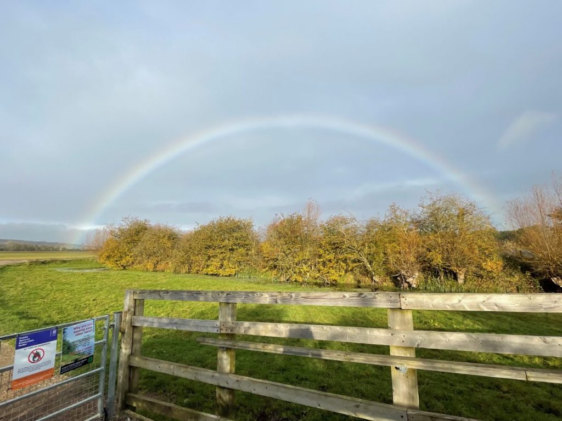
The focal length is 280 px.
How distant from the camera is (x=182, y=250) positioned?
82.8ft

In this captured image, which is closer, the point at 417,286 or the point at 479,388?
the point at 479,388

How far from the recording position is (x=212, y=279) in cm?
1930

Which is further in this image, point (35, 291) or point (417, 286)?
point (417, 286)

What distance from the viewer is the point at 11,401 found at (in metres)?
2.80

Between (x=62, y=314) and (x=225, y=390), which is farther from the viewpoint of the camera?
(x=62, y=314)

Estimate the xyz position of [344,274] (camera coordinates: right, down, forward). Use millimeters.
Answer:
(3915, 3982, 17250)

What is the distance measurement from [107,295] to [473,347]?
13.6m

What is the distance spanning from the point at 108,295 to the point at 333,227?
12.6 m

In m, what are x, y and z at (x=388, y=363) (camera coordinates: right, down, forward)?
(0.96, 1.37, 2.49)

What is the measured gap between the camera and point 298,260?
746 inches

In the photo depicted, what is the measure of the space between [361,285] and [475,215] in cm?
711

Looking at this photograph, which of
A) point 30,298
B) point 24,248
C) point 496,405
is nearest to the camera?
point 496,405

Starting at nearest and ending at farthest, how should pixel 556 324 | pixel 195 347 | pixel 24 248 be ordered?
pixel 195 347 → pixel 556 324 → pixel 24 248

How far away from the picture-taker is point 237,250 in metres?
23.5

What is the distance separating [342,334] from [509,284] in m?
15.2

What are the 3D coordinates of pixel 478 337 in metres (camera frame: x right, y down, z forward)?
(1.59, 1.02, 2.24)

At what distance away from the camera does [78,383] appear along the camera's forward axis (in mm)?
4754

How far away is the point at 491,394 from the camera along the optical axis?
14.6 ft

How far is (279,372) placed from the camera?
203 inches

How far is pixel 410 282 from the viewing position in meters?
15.6

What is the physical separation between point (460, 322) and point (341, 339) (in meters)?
7.49

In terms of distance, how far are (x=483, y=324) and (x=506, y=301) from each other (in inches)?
300
